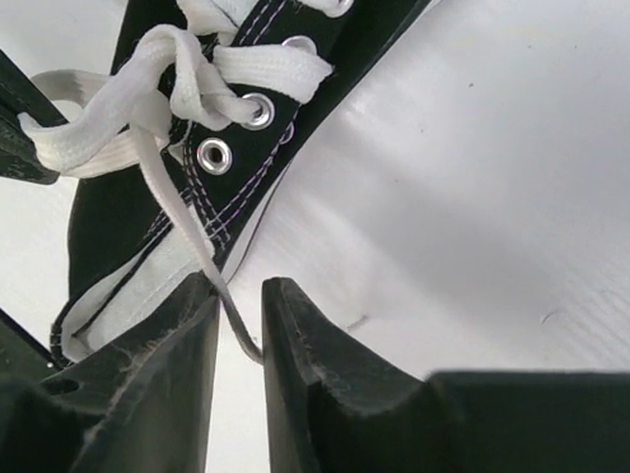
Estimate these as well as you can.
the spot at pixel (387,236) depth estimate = 195 millimeters
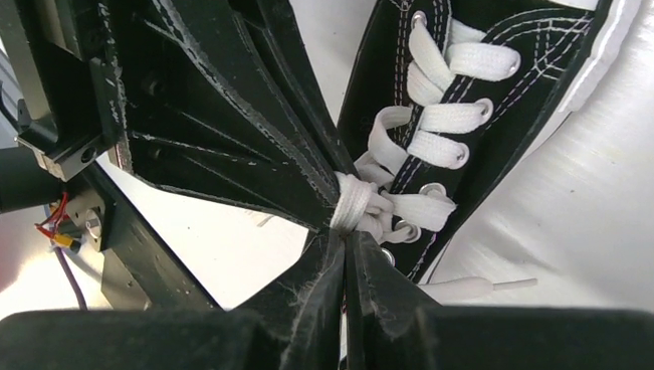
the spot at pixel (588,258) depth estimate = 166 millimeters
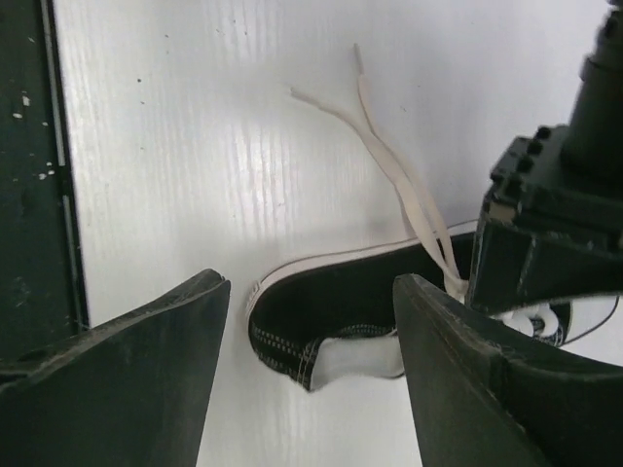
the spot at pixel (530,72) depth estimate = 290 millimeters
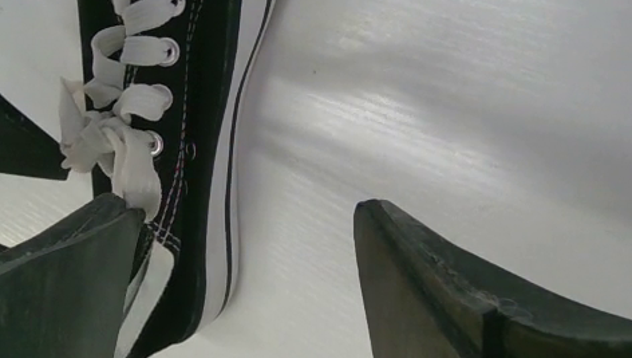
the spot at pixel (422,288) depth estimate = 98 millimeters
